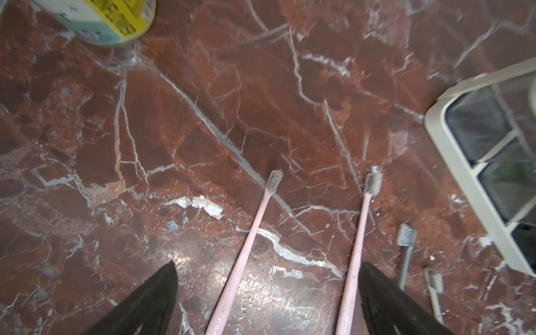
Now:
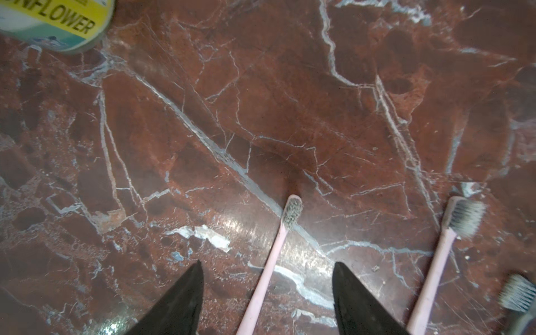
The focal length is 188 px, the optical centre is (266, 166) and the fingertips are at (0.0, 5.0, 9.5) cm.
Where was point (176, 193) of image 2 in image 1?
[179, 168]
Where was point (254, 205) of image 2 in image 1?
[245, 178]
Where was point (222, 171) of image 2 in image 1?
[222, 151]
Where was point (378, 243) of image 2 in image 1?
[328, 206]
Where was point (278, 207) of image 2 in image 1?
[262, 180]
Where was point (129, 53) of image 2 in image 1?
[157, 56]
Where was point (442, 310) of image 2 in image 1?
[368, 254]
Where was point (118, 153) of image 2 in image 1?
[129, 131]
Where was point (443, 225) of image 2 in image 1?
[363, 192]
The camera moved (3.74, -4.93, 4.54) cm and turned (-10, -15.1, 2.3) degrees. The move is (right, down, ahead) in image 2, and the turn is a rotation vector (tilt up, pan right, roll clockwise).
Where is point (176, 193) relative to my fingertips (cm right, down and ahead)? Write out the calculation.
Match in image 1: (179, 168)
Lens distortion: small
Corrected for the turn = (179, 168) rotated by (10, 15.1, -2.3) degrees = (233, 138)
Parallax in x = 233 - 176 = 57 px
Pixels from centre = 233 - 266 = -33 px
Depth = (focal length * move right - pixels from centre * move ahead) / parallax = (188 * 3.74 - (-33) * 4.54) / 57 = (703.12 - (-149.82)) / 57 = 852.94 / 57 = 15.0 cm
Right of the camera = (x - centre x) * depth / focal length = (176 - 266) * 15.0 / 188 = -7.2 cm
Down from the camera = (y - centre y) * depth / focal length = (193 - 166) * 15.0 / 188 = 2.2 cm
Offset = (right, down, depth) - fingertips = (-7.2, 2.2, 15.0) - (0.0, 5.0, 9.5) = (-7.2, -2.8, 5.5) cm
Between the fingers? no
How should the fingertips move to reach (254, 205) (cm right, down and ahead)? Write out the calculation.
Match in image 1: (245, 178)
Lens distortion: small
Corrected for the turn = (245, 178) rotated by (10, 15.1, -2.3) degrees = (295, 145)
Parallax in y = 145 - 205 = -60 px
Pixels from centre = 145 - 166 = -21 px
Depth = (focal length * move down - pixels from centre * move ahead) / parallax = (188 * (-4.93) - (-21) * 4.54) / (-60) = (-926.84 - (-95.34)) / (-60) = -831.5 / (-60) = 13.9 cm
Right of the camera ≈ -0.9 cm
Down from the camera ≈ 2.7 cm
Offset = (right, down, depth) - fingertips = (-0.9, 2.7, 13.9) - (0.0, 5.0, 9.5) = (-0.9, -2.3, 4.4) cm
Between the fingers? no
